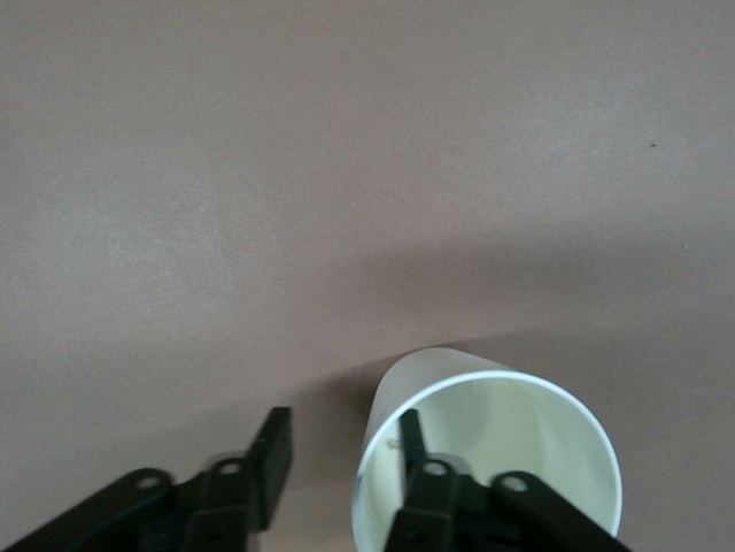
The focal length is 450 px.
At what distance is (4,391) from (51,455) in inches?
1.40

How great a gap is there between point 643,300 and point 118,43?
263 mm

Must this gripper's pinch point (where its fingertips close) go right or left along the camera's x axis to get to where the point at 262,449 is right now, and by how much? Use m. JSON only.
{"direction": "left", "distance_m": 0.023}

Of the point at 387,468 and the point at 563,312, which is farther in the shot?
the point at 563,312

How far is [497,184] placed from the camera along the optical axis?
0.659 ft

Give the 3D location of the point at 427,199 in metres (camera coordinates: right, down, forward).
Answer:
(0.025, -0.037, 0.200)

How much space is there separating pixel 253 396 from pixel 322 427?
0.113 ft

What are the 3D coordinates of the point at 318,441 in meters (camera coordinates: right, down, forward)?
(-0.024, 0.073, 0.204)

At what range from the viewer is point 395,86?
0.197 m

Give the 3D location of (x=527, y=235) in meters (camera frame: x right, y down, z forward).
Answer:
(0.071, -0.021, 0.203)

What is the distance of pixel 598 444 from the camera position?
0.127m

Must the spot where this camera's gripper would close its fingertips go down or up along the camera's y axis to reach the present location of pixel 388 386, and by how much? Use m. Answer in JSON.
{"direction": "up", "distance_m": 0.024}

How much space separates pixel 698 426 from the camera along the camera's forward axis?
0.210 metres

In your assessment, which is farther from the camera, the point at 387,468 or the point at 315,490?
the point at 315,490

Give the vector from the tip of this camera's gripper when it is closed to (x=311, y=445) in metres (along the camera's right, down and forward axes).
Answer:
(-0.017, 0.013, 0.040)

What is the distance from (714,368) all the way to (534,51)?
170mm

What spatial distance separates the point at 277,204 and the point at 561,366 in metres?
0.150

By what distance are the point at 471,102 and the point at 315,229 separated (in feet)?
0.295

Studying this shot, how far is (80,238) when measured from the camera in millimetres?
196

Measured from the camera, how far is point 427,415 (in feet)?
0.667

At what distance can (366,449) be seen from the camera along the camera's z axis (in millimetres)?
122

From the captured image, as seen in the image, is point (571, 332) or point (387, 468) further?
point (571, 332)

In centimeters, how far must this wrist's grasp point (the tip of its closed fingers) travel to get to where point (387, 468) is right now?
3.0

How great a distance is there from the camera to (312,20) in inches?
7.64

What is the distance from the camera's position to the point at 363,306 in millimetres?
202
